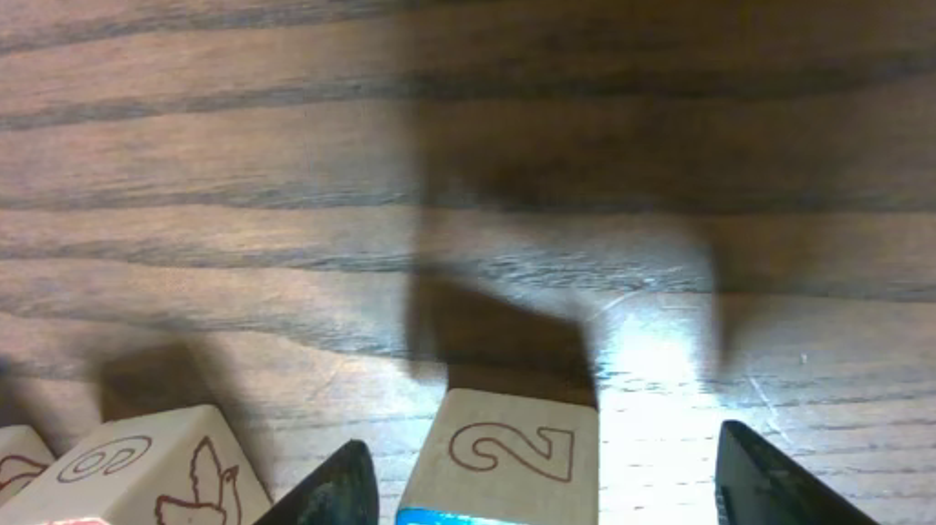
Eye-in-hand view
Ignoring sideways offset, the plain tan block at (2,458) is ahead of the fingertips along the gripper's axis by 2.1 centimeters.
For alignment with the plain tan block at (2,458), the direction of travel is left.
